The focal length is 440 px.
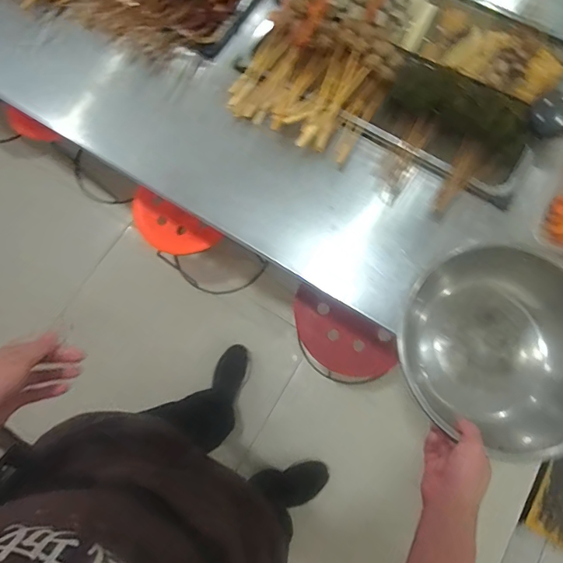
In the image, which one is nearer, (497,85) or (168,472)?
(168,472)

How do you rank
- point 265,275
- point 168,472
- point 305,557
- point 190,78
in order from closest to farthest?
point 168,472 < point 190,78 < point 305,557 < point 265,275

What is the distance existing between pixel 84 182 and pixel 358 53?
1456 millimetres

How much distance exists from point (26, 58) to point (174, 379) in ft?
4.044

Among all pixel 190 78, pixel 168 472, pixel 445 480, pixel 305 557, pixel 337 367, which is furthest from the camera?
pixel 305 557

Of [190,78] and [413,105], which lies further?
[190,78]

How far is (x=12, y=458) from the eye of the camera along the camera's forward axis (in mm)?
556

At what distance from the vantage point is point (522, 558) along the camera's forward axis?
4.516 ft

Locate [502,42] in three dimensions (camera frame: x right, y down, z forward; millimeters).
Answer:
(462, -501, 821)

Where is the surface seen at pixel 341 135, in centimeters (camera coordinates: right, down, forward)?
(11.9, -28.9, 82.5)

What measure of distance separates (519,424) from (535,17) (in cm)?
82.6

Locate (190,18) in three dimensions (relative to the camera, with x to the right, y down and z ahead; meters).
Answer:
(-0.203, -0.593, 0.943)

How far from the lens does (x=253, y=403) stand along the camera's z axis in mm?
1591

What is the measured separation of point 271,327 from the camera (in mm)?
1640

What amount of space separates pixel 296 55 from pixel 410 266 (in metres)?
0.471

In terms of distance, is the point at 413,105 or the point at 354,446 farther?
the point at 354,446

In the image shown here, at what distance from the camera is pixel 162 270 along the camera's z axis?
1.733 meters

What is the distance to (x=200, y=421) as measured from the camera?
4.240ft

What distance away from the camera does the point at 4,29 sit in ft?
4.531

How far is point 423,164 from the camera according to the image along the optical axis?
791mm

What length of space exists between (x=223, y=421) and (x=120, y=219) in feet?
3.299

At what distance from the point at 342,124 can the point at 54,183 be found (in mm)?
1522

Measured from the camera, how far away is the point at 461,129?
76.3cm
